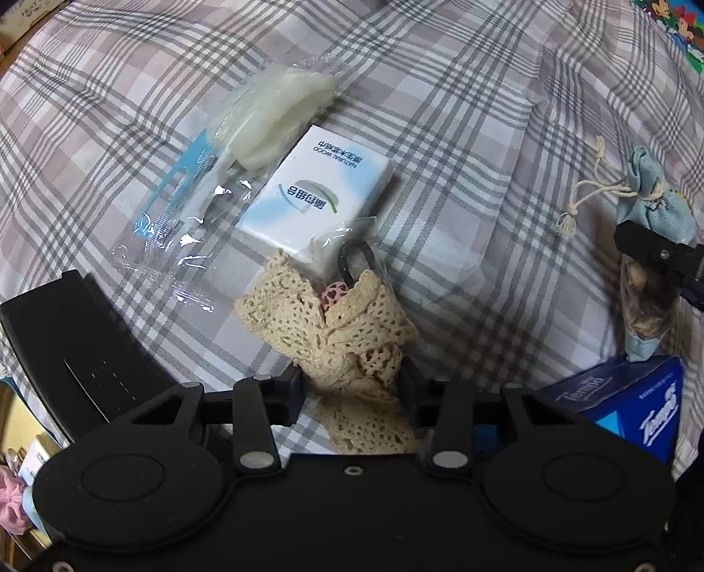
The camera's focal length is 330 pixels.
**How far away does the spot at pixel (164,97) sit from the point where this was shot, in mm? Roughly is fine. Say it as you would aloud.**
one hundred eighty-six millimetres

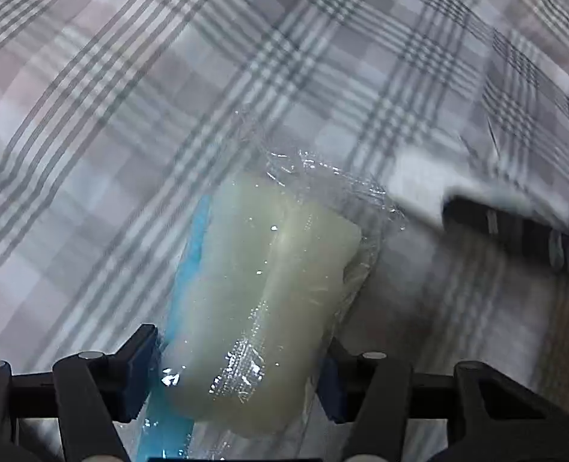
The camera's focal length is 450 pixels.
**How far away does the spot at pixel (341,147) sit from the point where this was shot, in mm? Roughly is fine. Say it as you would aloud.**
two hundred ninety-four millimetres

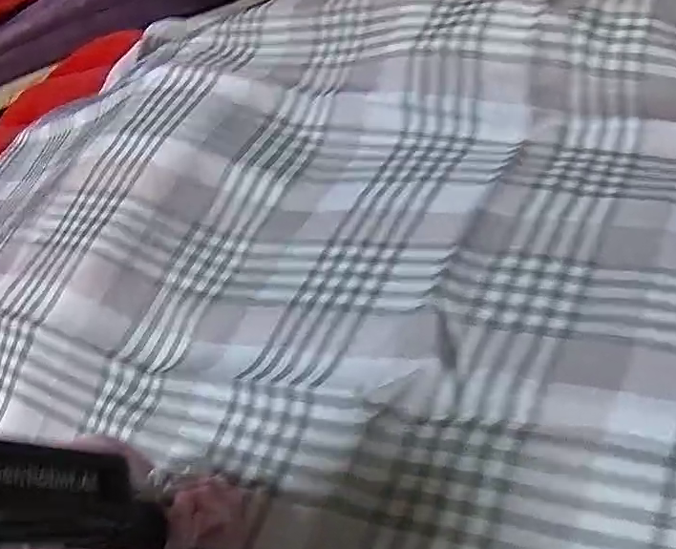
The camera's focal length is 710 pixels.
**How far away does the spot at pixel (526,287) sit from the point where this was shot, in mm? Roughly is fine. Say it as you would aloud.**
two hundred ninety-two millimetres

